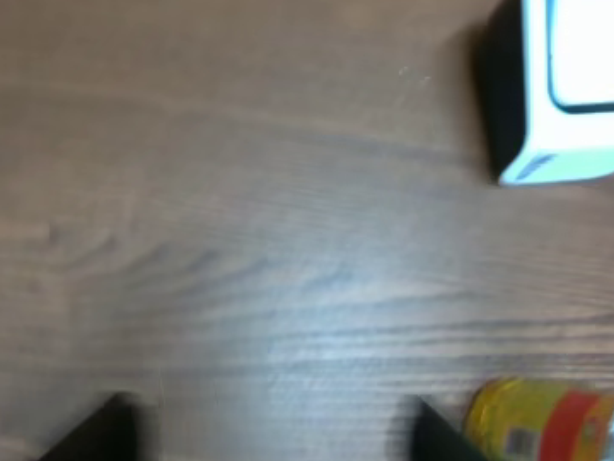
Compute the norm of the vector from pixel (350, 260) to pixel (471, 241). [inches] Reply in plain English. Pixel (350, 260) and pixel (471, 241) are 3.2 inches apart.
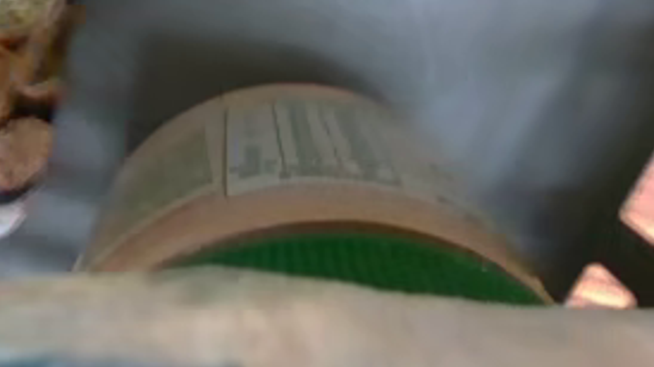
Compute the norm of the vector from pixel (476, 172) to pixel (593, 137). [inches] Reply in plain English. Pixel (476, 172) and pixel (593, 137) are 1.0 inches apart.
